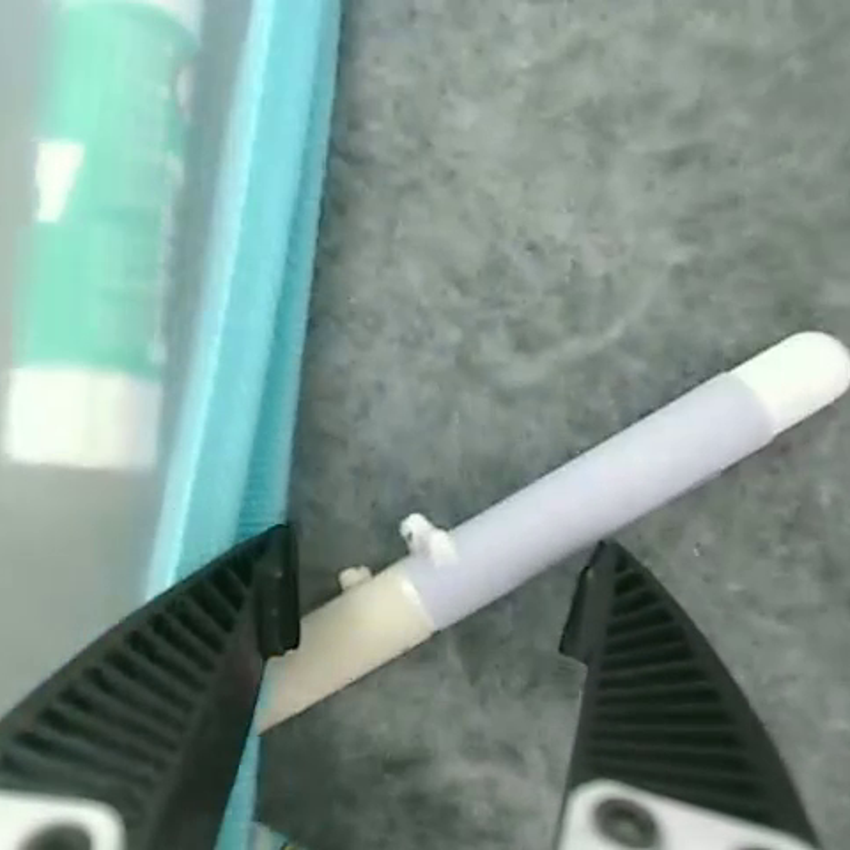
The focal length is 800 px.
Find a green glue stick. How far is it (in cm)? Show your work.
Pixel: (89, 353)
Opposite edges: (34, 224), (173, 237)
Span in pixels = sqrt((173 - 34)^2 + (237 - 224)^2) = 140 px
True span ≈ 2.2 cm
Depth = focal length * true span / span in pixels = 800 * 2.2 / 140 = 12.6 cm
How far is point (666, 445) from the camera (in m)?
0.116
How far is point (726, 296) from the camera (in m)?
0.119
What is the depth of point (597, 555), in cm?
12.1
